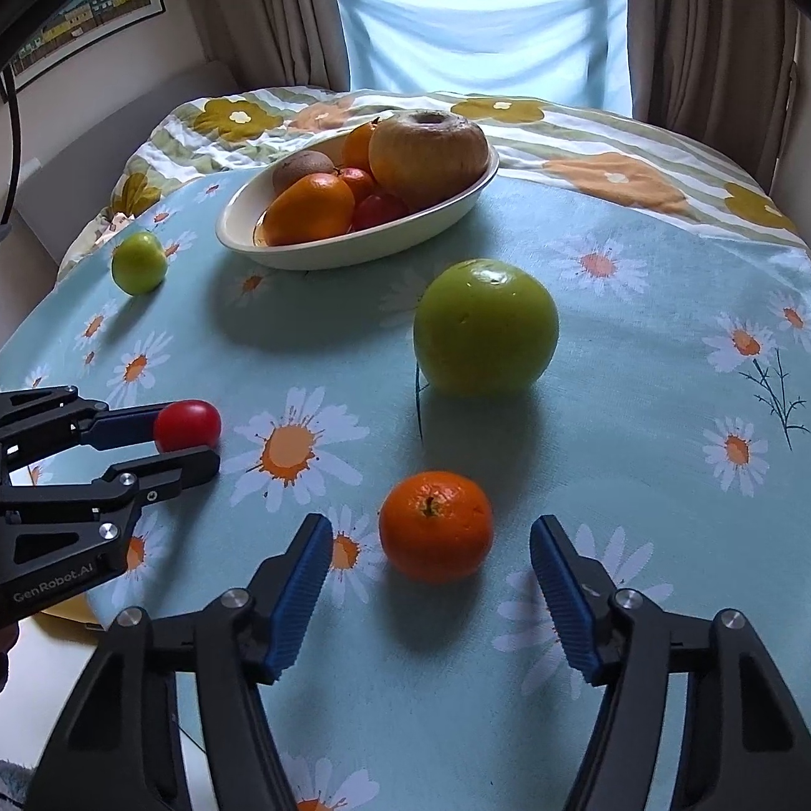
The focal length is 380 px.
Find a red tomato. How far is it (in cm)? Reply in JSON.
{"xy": [187, 426], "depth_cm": 14.3}
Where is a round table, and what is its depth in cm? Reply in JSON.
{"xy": [645, 437], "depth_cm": 14.0}
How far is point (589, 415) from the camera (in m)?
0.147
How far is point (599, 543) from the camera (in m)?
0.123
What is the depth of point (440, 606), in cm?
12.1
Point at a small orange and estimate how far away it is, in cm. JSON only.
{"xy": [437, 528], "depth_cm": 10.5}
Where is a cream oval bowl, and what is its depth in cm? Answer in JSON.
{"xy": [427, 227], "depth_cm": 18.3}
